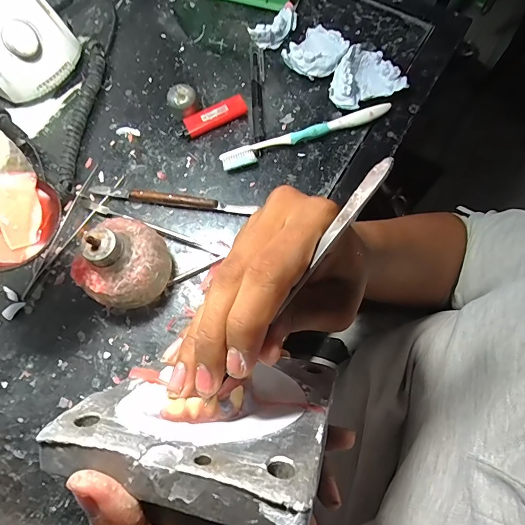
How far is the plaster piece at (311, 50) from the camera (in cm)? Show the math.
Opposite edges: (296, 72), (337, 30)
Actual span parallel to the image plane ≈ 6.5 cm
Apparent span = sqrt((337 - 296)^2 + (72 - 30)^2) = 59 px
Focal length ≈ 370 px
Distance = focal length * actual span / apparent span = 370 * 6.5 / 59 = 40.8 cm
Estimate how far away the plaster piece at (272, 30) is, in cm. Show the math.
Opposite edges: (251, 40), (296, 12)
Actual span parallel to the image plane ≈ 6.1 cm
Apparent span = sqrt((296 - 251)^2 + (40 - 12)^2) = 53 px
Distance = focal length * actual span / apparent span = 370 * 6.1 / 53 = 42.6 cm
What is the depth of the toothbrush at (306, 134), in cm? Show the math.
Opposite edges: (221, 163), (387, 112)
Actual span parallel to the image plane ≈ 18.0 cm
Apparent span = sqrt((387 - 221)^2 + (163 - 112)^2) = 174 px
Distance = focal length * actual span / apparent span = 370 * 18.0 / 174 = 38.3 cm
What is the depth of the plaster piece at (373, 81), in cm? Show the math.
Opposite edges: (330, 84), (408, 84)
Actual span parallel to the image plane ≈ 8.3 cm
Apparent span = 408 - 330 = 78 px
Distance = focal length * actual span / apparent span = 370 * 8.3 / 78 = 39.4 cm
